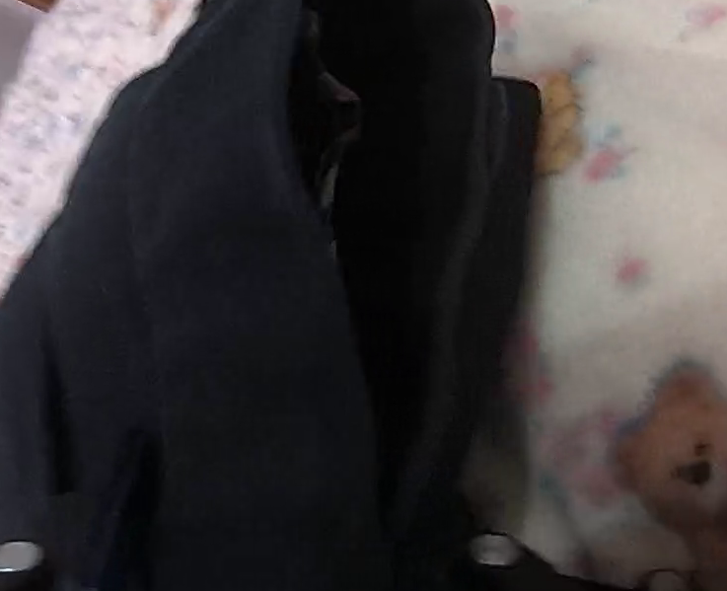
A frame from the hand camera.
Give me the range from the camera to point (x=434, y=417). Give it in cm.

9.0 cm or so.

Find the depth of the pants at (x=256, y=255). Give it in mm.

Looks like 84 mm.

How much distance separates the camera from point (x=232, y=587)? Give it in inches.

Approximately 3.1 in.

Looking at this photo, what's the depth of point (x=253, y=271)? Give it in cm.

Somewhere near 8.4 cm.

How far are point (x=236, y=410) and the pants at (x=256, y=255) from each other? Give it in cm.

About 2.2 cm, straight-line.

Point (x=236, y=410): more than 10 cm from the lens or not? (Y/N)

N

